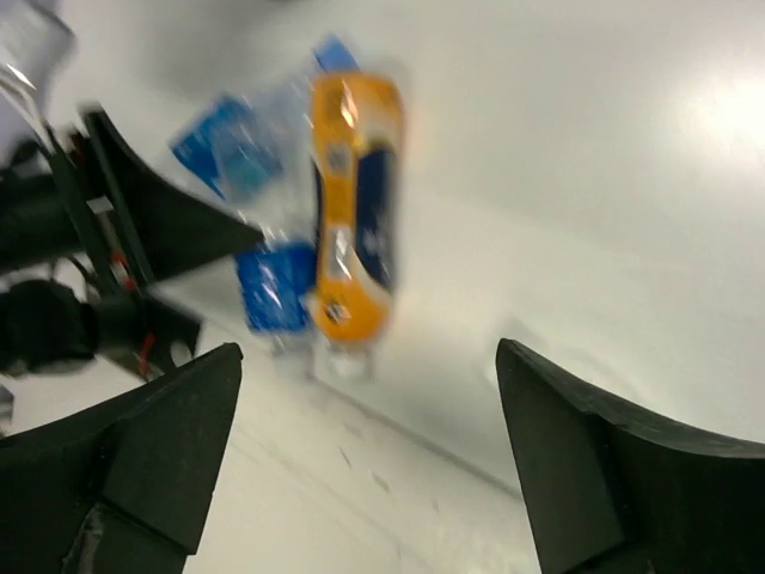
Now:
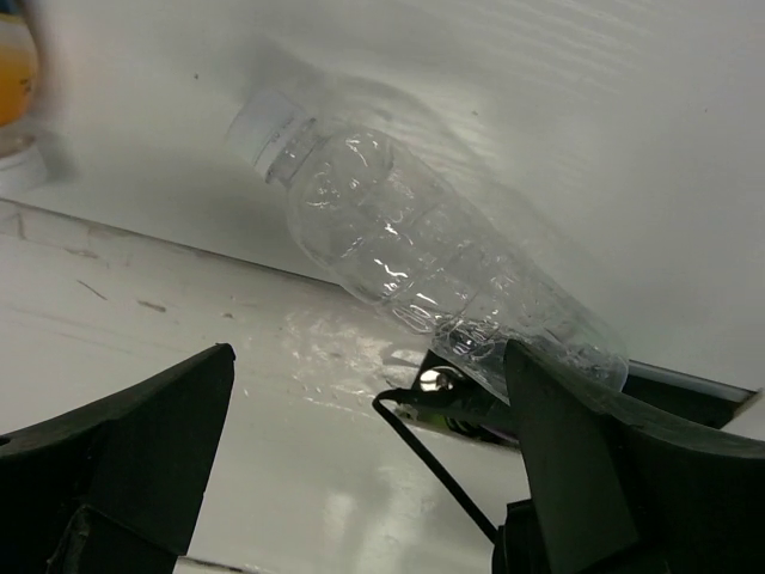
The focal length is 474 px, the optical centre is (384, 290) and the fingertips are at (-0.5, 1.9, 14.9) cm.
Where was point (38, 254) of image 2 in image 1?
[326, 425]
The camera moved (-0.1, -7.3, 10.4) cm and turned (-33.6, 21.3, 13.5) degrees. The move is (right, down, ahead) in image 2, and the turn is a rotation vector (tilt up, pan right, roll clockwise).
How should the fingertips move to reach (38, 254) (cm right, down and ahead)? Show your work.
Same point in image 1: (326, 425)
Lens distortion: small
Without the rotation = (326, 425) rotated by (33.6, -21.3, -13.5) degrees = (129, 172)
Shift in x = 129 - 38 = 91 px
Pixels from centre = 129 - 384 = -255 px
Depth = (focal length × move right - pixels from centre × move ahead) / shift = (474 × (-0.1) - (-255) × 10.4) / 91 = (-47.4 - (-2652)) / 91 = 2604.6 / 91 = 28.6 cm
Right of the camera ≈ -21.2 cm
Down from the camera ≈ -2.2 cm
From the fingertips = (right, down, depth) - fingertips = (-21.2, -2.2, 28.6) - (-0.5, 1.9, 14.9) = (-20.7, -4.1, 13.7) cm
Between the fingers? no
